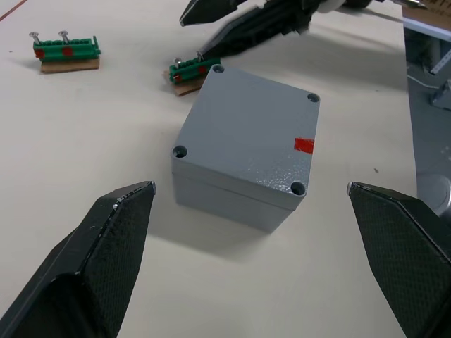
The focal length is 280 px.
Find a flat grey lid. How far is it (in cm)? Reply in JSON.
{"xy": [242, 127], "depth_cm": 15.7}
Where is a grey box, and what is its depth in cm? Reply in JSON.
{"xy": [223, 203], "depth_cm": 16.7}
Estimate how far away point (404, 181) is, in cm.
22.7
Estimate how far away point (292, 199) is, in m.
0.141
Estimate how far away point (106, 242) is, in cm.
6.3
